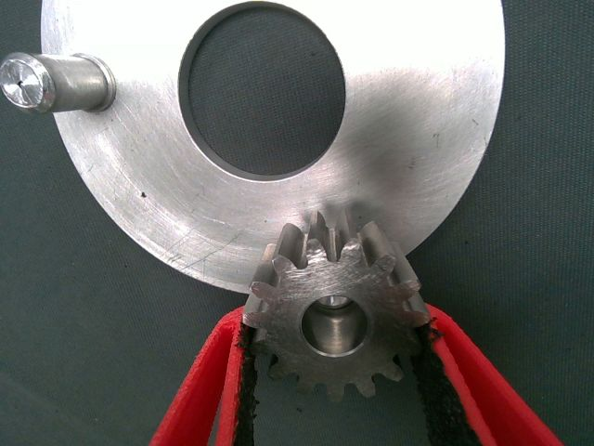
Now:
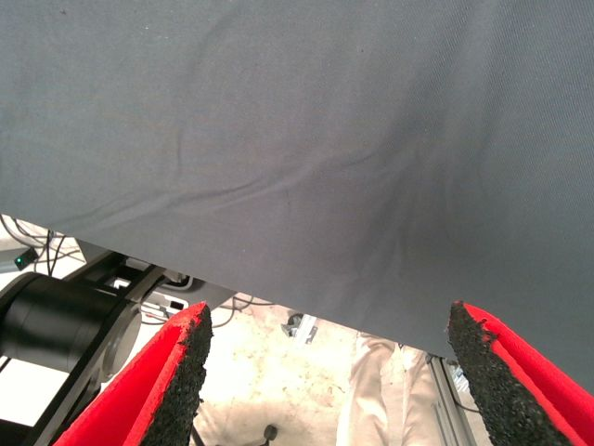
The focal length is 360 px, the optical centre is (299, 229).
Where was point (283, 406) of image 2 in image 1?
out of view
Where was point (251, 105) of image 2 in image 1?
out of view
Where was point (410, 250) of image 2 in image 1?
out of view
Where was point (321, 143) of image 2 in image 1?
out of view
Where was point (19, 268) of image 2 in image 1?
out of view
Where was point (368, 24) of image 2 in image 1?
out of view
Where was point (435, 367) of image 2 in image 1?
out of view
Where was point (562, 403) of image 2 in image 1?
on the gripper
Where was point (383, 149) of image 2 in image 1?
out of view
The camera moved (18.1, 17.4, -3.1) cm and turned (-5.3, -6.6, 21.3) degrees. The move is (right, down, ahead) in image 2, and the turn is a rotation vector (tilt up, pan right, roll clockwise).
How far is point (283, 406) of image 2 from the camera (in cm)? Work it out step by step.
Match in image 1: out of view, so can't triangulate
Depth by eye ≈ 183.7 cm
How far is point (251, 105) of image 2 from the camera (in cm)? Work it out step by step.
Match in image 1: out of view, so can't triangulate
Depth by eye ≈ 21.4 cm
